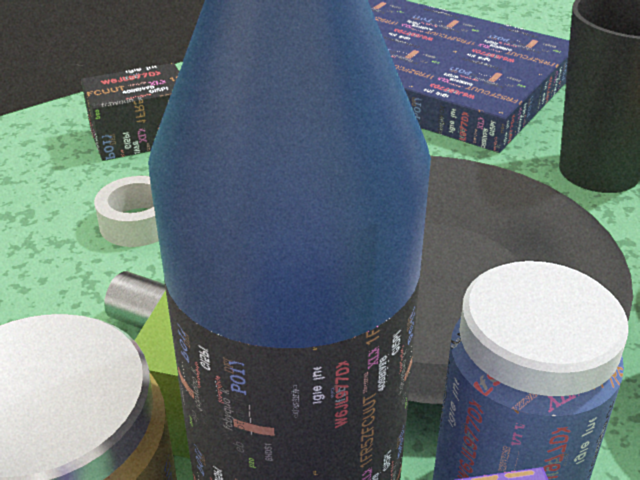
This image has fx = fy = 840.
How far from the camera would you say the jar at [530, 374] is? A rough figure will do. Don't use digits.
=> two hundred seventy millimetres
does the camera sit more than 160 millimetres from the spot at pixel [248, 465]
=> yes
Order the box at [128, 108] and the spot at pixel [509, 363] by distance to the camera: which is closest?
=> the spot at pixel [509, 363]
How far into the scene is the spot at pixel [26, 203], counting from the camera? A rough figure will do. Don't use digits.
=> five hundred thirty-two millimetres
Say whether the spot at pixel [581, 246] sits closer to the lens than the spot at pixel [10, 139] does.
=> yes
